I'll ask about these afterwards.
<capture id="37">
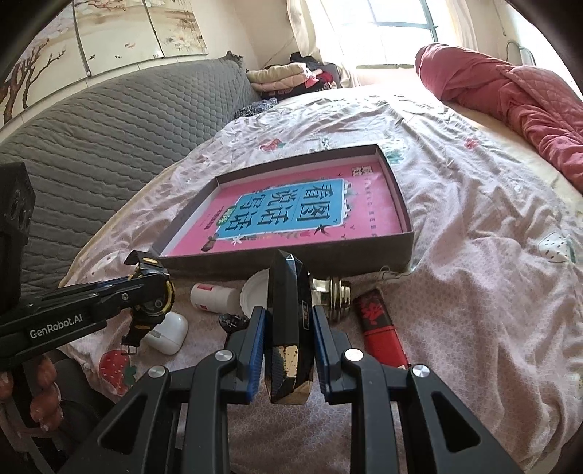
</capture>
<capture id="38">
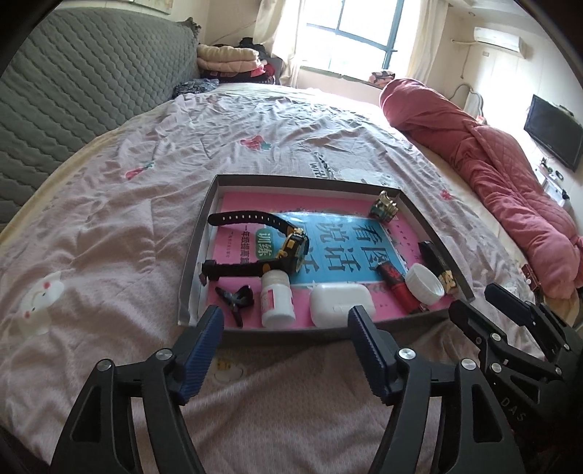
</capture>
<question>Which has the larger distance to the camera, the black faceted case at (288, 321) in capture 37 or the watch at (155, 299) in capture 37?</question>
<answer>The watch</answer>
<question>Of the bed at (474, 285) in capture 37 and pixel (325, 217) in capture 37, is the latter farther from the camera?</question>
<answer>Yes</answer>
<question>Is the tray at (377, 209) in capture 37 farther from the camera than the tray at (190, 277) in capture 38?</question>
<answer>Yes</answer>
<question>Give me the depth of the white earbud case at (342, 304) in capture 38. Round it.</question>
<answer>~18 cm</answer>
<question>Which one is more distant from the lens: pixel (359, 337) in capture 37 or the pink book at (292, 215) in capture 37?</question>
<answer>The pink book at (292, 215) in capture 37</answer>
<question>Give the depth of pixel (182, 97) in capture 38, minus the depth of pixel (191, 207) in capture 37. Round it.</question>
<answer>34 cm</answer>
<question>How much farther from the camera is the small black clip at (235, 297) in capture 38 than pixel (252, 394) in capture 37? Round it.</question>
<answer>12 cm</answer>
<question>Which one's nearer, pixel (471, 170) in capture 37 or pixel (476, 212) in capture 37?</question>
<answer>Pixel (476, 212) in capture 37</answer>
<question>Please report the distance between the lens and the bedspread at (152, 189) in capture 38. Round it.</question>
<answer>~29 cm</answer>
